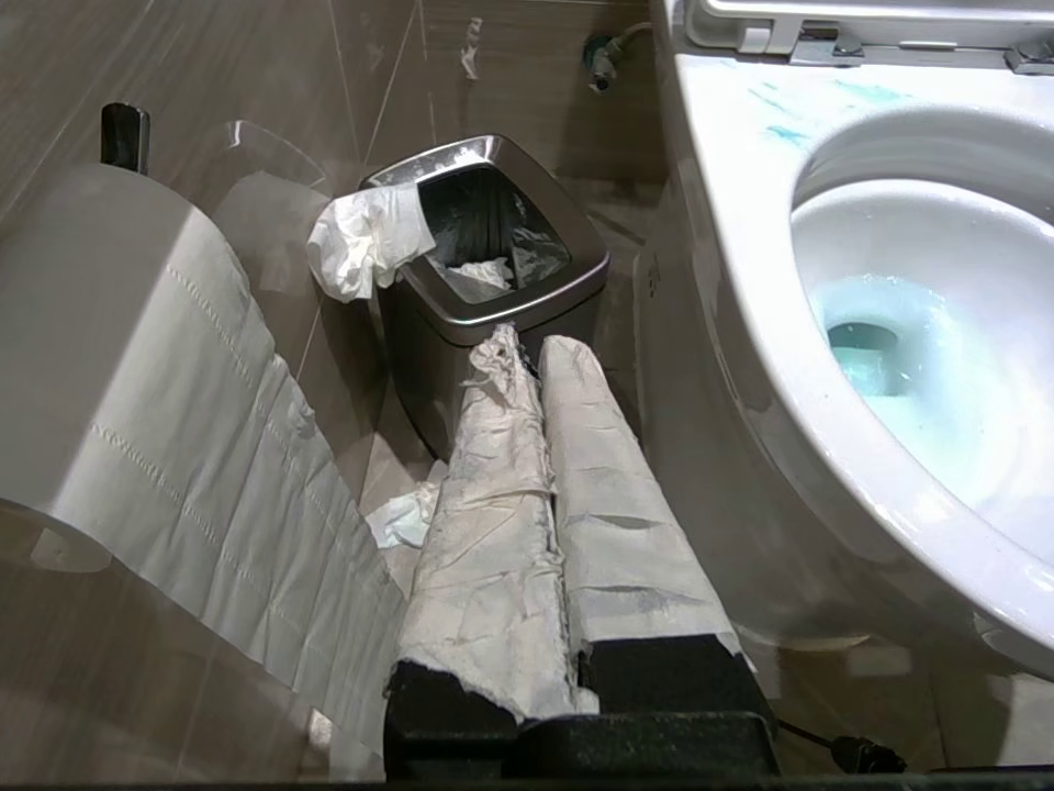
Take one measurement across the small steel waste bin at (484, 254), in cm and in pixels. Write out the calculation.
Physical size ≈ 21.4 cm
Edges: (385, 336), (563, 191)
Size in the image = √((563 − 385)² + (336 − 191)²) = 230 px
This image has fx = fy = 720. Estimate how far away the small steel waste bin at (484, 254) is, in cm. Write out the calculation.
Depth = focal length × physical size / size in the image = 720 × 21.4 / 230 = 67.0 cm
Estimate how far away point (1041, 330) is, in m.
0.561
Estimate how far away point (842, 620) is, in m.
0.519
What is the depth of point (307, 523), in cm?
32.1
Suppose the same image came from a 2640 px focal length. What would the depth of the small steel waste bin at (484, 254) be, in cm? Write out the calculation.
Depth = focal length × physical size / size in the image = 2640 × 21.4 / 230 = 245.6 cm
